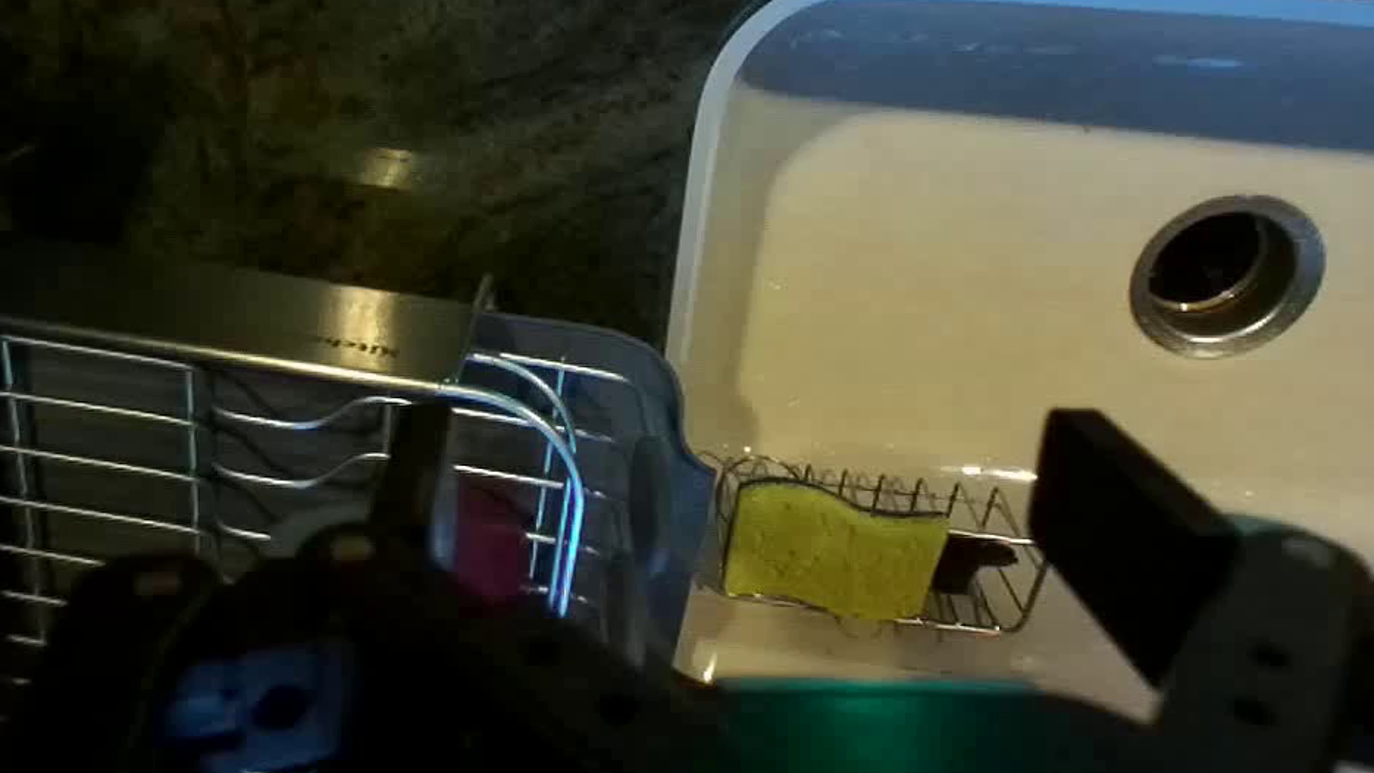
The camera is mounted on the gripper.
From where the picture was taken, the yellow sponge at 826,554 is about 0.610 metres away.
